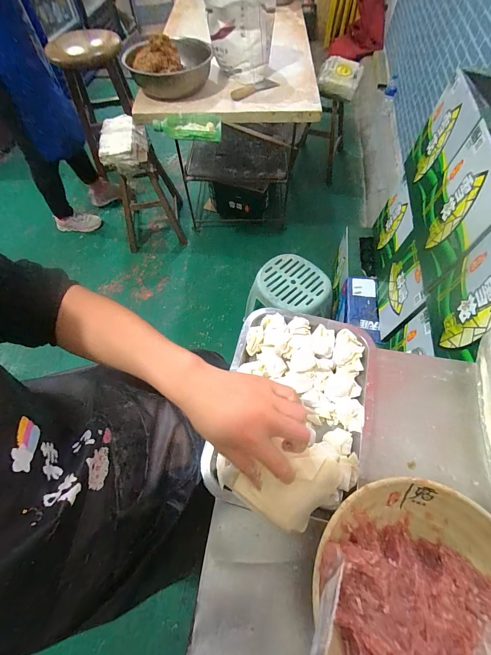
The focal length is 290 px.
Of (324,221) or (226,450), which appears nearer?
(226,450)

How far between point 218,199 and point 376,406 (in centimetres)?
165.2

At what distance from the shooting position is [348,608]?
256 millimetres

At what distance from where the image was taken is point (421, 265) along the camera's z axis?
0.785m

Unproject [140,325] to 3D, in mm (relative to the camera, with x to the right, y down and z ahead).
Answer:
(-120, -3, 334)

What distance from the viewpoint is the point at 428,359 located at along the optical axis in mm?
410

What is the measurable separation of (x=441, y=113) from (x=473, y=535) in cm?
97.4

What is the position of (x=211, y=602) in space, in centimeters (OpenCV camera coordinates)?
(-3.6, 28.5, 30.2)

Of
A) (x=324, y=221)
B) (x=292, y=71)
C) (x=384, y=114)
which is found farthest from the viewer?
(x=384, y=114)

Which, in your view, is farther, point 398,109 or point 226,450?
point 398,109

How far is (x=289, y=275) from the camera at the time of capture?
1106 mm

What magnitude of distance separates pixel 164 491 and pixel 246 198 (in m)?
1.575

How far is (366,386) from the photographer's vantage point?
375mm

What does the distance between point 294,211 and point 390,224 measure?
77.6 centimetres

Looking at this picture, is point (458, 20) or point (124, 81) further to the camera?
point (124, 81)

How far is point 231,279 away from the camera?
1.515 meters

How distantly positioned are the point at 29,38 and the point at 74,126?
357mm

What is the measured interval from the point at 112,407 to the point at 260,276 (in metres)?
0.775

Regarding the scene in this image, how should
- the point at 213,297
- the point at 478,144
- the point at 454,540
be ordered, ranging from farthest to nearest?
the point at 213,297
the point at 478,144
the point at 454,540

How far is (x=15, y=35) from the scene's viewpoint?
100.2 cm

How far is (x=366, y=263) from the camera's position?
1218mm

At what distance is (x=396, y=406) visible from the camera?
0.386 metres

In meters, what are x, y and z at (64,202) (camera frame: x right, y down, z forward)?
(-0.937, -0.645, 1.511)
